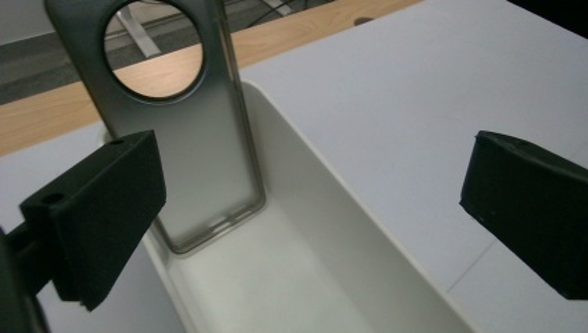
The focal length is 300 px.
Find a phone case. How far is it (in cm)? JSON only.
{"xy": [201, 139], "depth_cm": 19.2}
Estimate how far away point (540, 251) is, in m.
0.068
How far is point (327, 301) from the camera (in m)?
0.205
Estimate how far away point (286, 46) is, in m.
0.418
